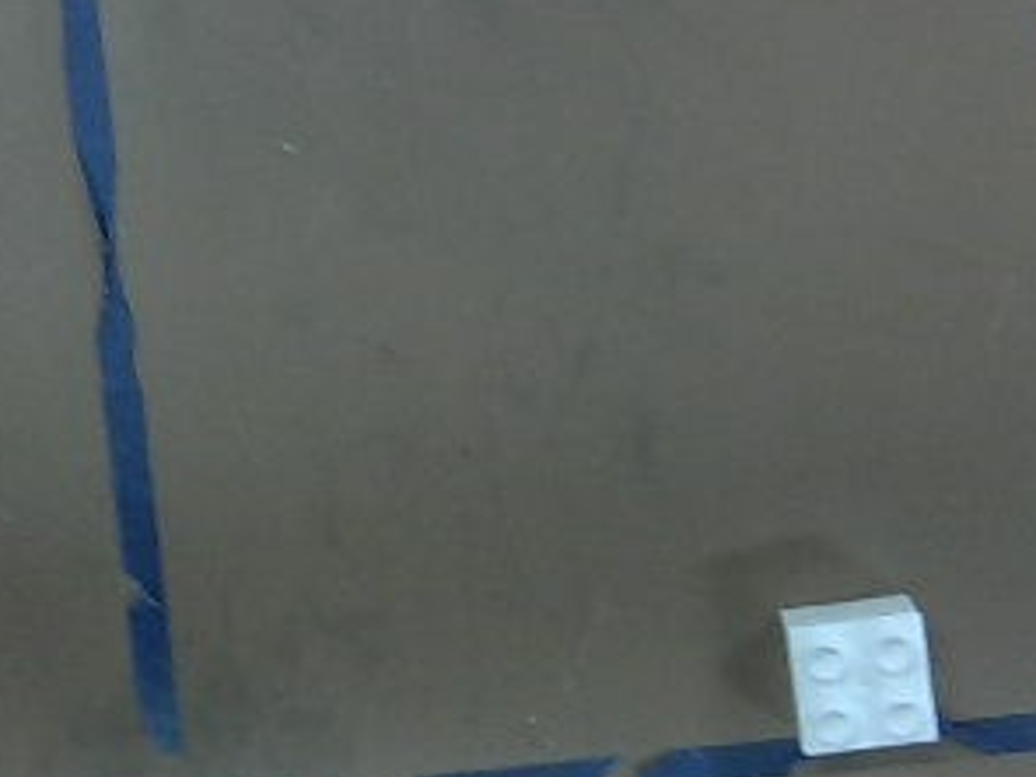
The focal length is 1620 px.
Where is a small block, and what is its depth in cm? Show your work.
Pixel: (869, 673)
Edge pixels: (851, 599), (870, 752)
Apparent span = sqrt((870 - 851)^2 + (752 - 599)^2) = 154 px
Physical span ≈ 3.6 cm
Distance = focal length * physical span / apparent span = 1620 * 3.6 / 154 = 37.9 cm
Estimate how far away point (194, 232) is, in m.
0.395
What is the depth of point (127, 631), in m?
0.404
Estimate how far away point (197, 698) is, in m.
0.406
